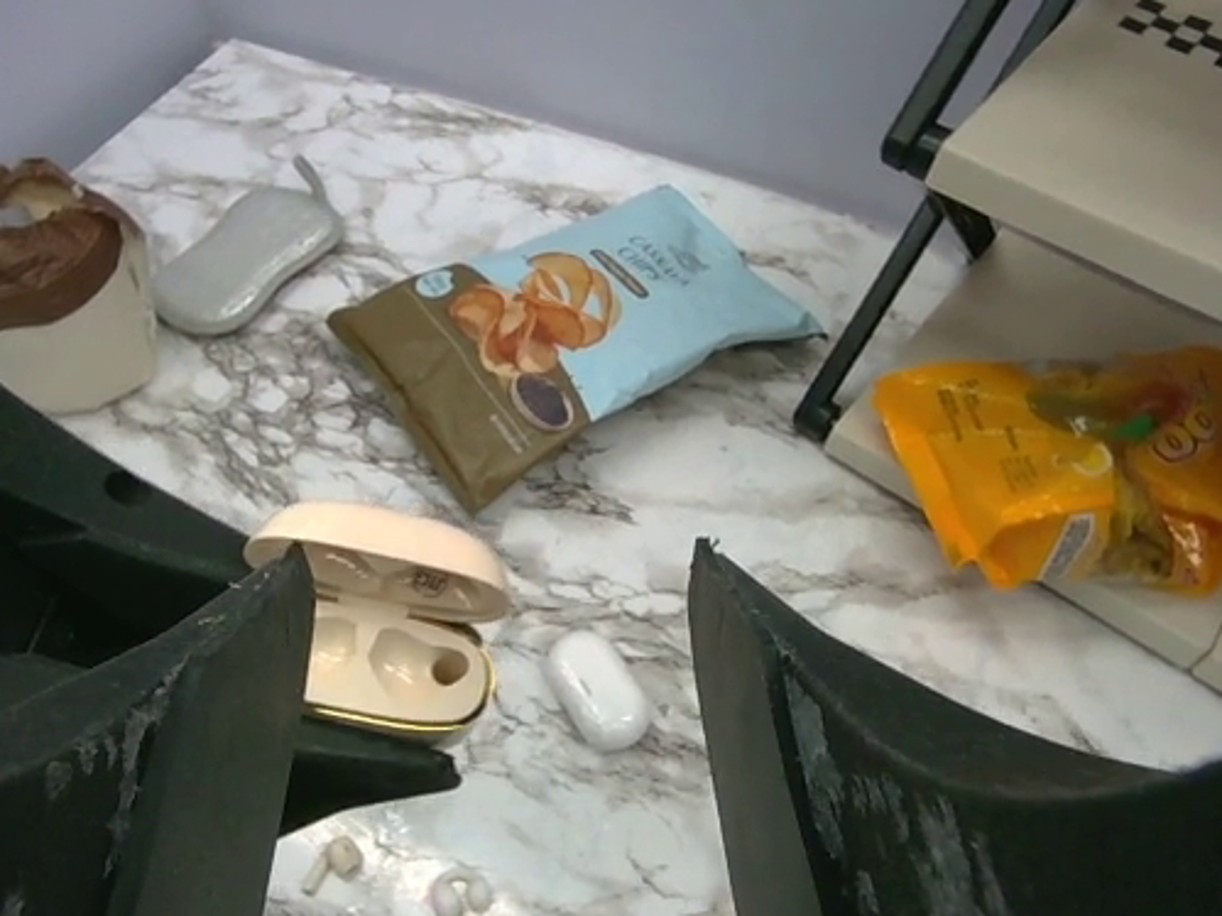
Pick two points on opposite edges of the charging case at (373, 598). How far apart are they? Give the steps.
True size ≈ 4.0 cm
Opposite edges: (349, 720), (390, 514)
Size in pixels = √((390 − 349)² + (720 − 514)²) = 210 px
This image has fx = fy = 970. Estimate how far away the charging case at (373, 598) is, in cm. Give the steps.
Distance = focal length × true size ÷ size in pixels = 970 × 4.0 ÷ 210 = 18.5 cm
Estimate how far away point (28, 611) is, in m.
0.200
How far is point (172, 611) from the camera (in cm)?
21.0
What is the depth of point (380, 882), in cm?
46.7
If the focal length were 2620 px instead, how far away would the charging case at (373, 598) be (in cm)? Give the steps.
Distance = focal length × true size ÷ size in pixels = 2620 × 4.0 ÷ 210 = 49.9 cm
